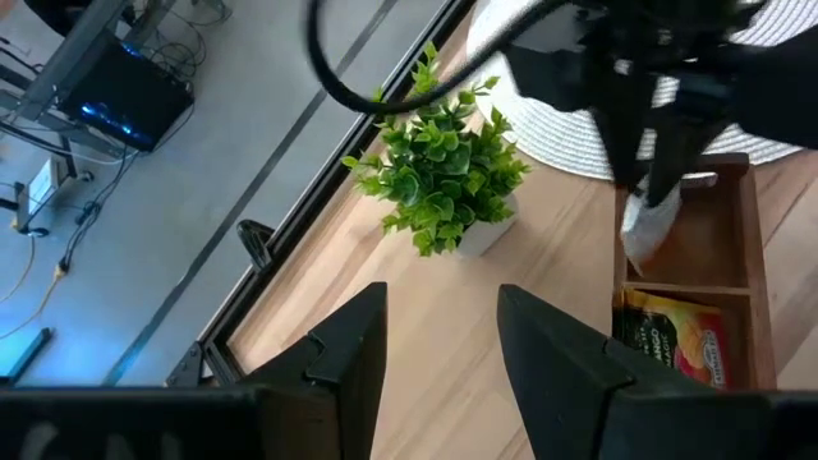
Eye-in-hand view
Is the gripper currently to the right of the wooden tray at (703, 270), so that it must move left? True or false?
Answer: false
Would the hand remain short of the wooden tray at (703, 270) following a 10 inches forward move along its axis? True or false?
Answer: false
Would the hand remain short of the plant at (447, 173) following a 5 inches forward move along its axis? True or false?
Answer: true
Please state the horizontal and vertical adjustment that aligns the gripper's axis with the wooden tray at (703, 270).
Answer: right 7.6 inches, then down 2.6 inches
